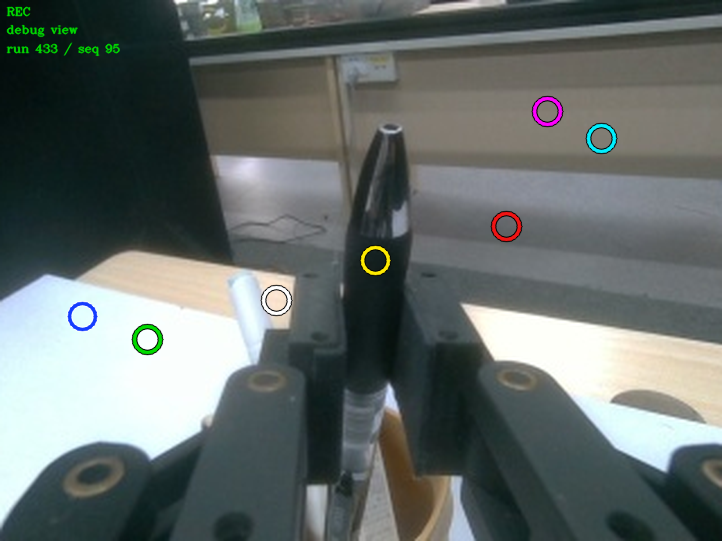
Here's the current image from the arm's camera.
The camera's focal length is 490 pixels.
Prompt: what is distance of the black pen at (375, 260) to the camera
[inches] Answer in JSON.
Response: {"estimate_in": 3.4}

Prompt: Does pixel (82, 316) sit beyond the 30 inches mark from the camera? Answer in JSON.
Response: {"estimate": false}

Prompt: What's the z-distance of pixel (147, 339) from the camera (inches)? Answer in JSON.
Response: {"estimate_in": 14.9}

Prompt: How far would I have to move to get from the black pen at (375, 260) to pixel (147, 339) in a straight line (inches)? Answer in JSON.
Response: {"estimate_in": 13.6}

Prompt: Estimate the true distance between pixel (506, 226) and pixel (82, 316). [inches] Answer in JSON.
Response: {"estimate_in": 66.9}

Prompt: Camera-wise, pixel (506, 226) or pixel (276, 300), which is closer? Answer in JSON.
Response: {"estimate": "pixel (276, 300)"}

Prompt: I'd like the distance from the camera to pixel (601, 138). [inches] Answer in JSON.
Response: {"estimate_in": 54.3}

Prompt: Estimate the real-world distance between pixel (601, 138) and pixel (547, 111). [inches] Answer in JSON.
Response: {"estimate_in": 6.3}

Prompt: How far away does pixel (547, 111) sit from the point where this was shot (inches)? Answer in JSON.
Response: {"estimate_in": 54.5}

